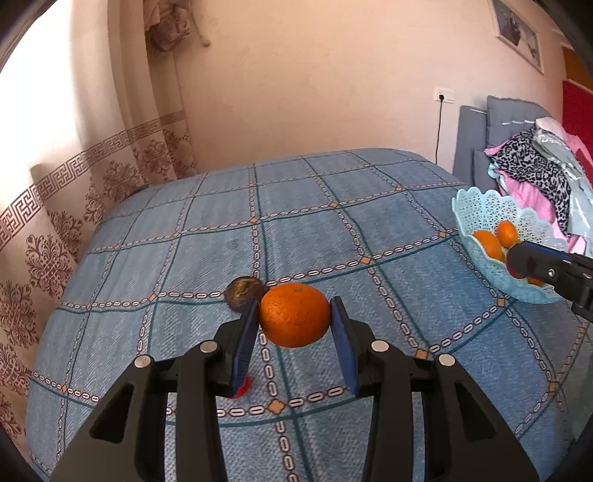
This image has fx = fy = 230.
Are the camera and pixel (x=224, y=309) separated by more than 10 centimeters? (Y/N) Y
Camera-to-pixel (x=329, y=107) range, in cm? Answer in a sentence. Seen from the camera, pixel (x=329, y=107) lies at a depth of 103.3 centimeters.
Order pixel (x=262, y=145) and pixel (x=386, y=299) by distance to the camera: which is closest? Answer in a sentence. Pixel (x=262, y=145) and pixel (x=386, y=299) differ in depth, and the closer of them is pixel (x=386, y=299).
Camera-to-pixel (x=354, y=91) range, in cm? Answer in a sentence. Pixel (x=354, y=91) appears at a camera distance of 98.2 centimeters.
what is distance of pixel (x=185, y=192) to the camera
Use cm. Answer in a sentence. Along the camera's viewing axis, pixel (x=185, y=192) is 44.1 centimeters out.
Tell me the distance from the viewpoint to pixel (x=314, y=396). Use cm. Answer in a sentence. Along the camera's viewing axis, pixel (x=314, y=396) is 14.7 centimeters out.
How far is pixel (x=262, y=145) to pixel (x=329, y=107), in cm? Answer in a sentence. Pixel (x=262, y=145) and pixel (x=329, y=107) are 41.2 centimeters apart.
